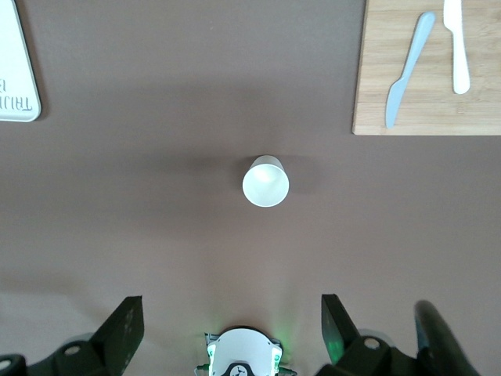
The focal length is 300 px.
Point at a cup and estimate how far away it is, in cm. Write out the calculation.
Position in the image: (264, 184)
Opposite edges: (249, 200), (282, 166)
Span in pixels = √((282 − 249)² + (200 − 166)²) = 47 px
True span ≈ 7.9 cm
Distance from the camera = focal length × true span ÷ span in pixels = 300 × 7.9 ÷ 47 = 50.4 cm
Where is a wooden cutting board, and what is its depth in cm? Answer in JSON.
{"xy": [432, 110], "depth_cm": 50.1}
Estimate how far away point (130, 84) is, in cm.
52.9
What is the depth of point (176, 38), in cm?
49.4
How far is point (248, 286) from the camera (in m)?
0.689
